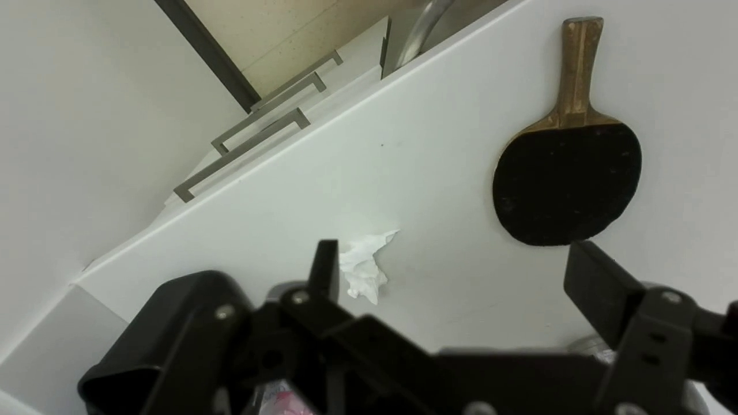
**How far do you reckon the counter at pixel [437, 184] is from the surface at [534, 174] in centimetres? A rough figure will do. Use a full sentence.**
Taking depth into account, the counter at pixel [437, 184] and the surface at [534, 174] are 10 cm apart.

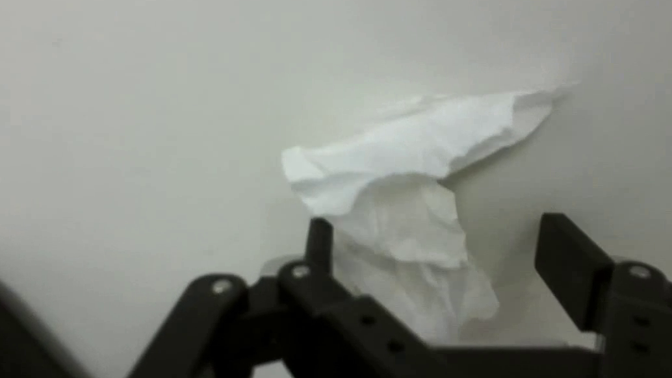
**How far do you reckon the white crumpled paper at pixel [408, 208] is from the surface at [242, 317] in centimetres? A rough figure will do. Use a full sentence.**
Taking depth into account, the white crumpled paper at pixel [408, 208] and the surface at [242, 317] are 7 cm apart.

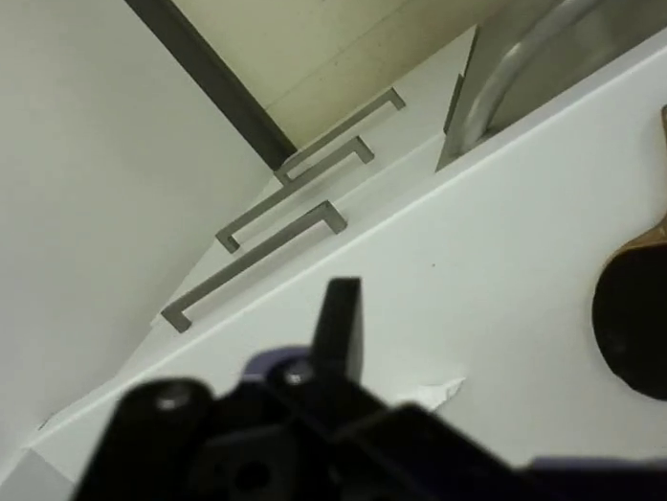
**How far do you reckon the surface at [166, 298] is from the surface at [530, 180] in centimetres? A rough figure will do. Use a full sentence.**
Taking depth into account, the surface at [166, 298] and the surface at [530, 180] are 66 cm apart.

